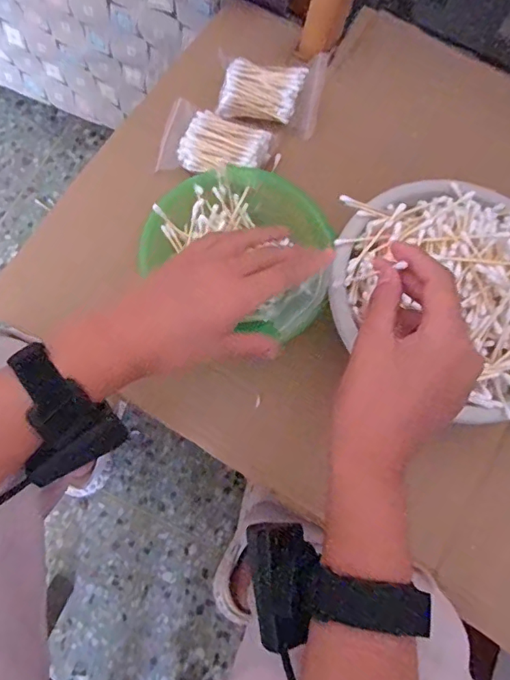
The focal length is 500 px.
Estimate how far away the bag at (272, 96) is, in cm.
49.6
